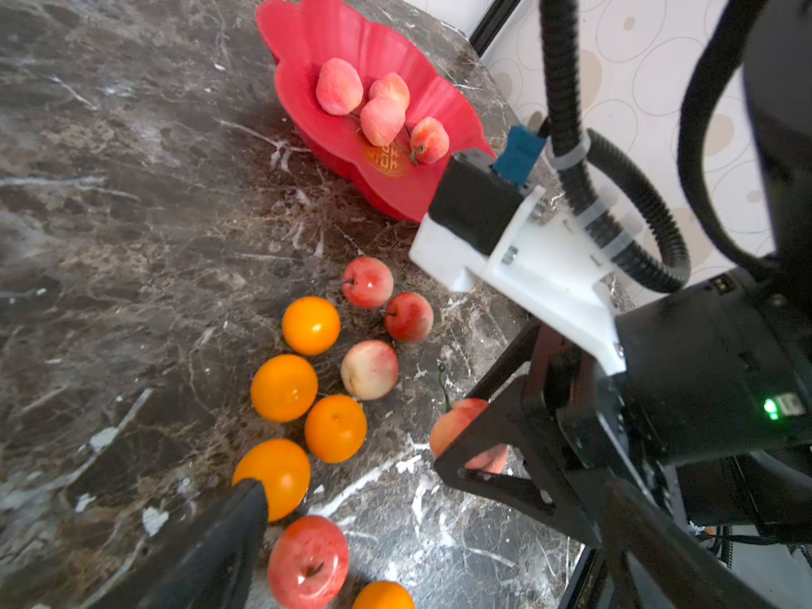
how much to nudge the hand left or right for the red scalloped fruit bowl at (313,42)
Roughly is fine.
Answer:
That's 11 cm to the left.
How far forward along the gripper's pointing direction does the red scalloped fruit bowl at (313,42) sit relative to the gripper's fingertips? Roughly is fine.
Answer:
That'd be 32 cm.
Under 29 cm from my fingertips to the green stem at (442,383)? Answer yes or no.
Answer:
yes
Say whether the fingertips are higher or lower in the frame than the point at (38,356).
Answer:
In the frame, the fingertips appear lower than the point at (38,356).
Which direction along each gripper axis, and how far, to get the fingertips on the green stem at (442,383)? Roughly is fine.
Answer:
Go 1 cm to the right, 9 cm down and 15 cm forward.
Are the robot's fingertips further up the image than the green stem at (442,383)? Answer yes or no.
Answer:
No.
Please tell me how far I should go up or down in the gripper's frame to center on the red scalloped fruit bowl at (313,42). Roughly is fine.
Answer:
Jog 15 cm up.
